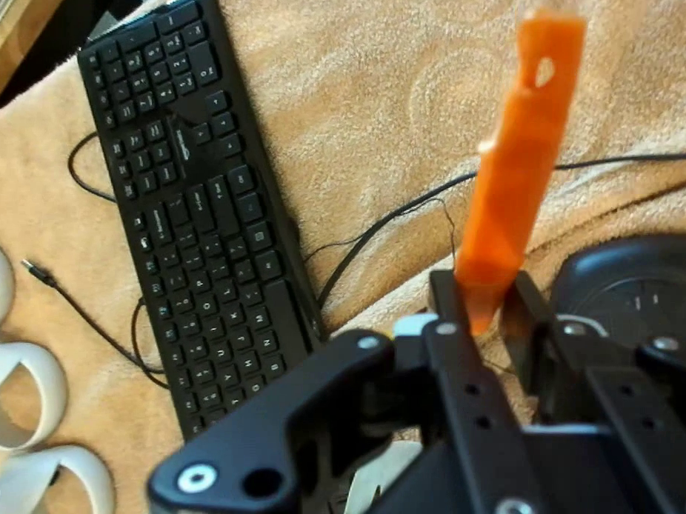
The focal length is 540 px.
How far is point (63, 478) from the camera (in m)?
0.49
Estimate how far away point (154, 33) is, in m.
0.45
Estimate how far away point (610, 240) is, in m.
0.36
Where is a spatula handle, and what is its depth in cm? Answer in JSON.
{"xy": [518, 165], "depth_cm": 12.8}
